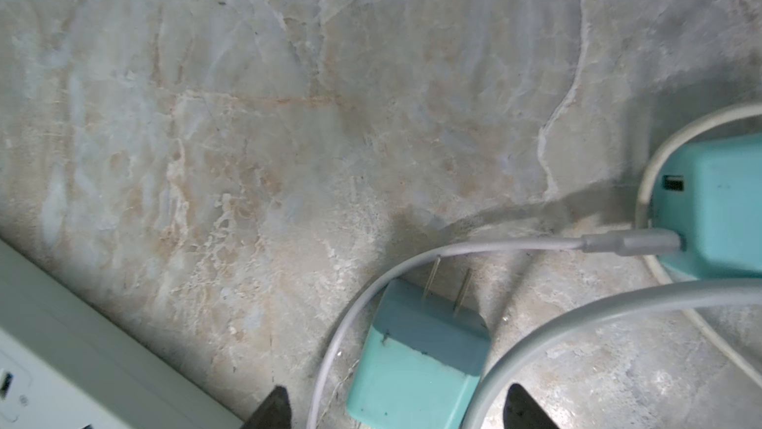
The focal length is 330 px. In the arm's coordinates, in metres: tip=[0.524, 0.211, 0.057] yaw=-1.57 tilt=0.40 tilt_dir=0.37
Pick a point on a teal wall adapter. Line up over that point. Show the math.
Teal wall adapter: at (426, 348)
Going straight down, the gripper lands at: (402, 358)
Error right in the picture ≈ 0.008 m
Error up in the picture ≈ 0.004 m
Picture right, in the arm's axes = (cos(yaw), sin(yaw)) = (cos(-1.57), sin(-1.57)) = (0.001, -1.000)
Picture up, in the arm's axes = (-sin(yaw), cos(yaw)) = (1.000, 0.001)
Move = error right * picture right + error up * picture up = 0.008 * (0.001, -1.000) + 0.004 * (1.000, 0.001) = (0.004, -0.008) m
New position = tip + move = (0.524, 0.211) + (0.004, -0.008) = (0.528, 0.203) m
Distance to move = sqrt(0.004^2 + (-0.008)^2) = 0.009 m
Lined up to begin with (within 0.02 m)? 0.009 < 0.02, so yes
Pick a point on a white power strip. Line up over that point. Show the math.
White power strip: at (62, 381)
Going straight down, the gripper lands at: (402, 358)
Error right in the picture ≈ -0.141 m
Error up in the picture ≈ -0.019 m
Picture right, in the arm's axes = (cos(yaw), sin(yaw)) = (cos(-1.57), sin(-1.57)) = (0.001, -1.000)
Picture up, in the arm's axes = (-sin(yaw), cos(yaw)) = (1.000, 0.001)
Move = error right * picture right + error up * picture up = -0.141 * (0.001, -1.000) + (-0.019) * (1.000, 0.001) = (-0.019, 0.141) m
New position = tip + move = (0.524, 0.211) + (-0.019, 0.141) = (0.505, 0.352) m
Distance to move = sqrt((-0.019)^2 + 0.141^2) = 0.142 m
Lined up to begin with (within 0.02 m)? 0.142 >= 0.02, so no
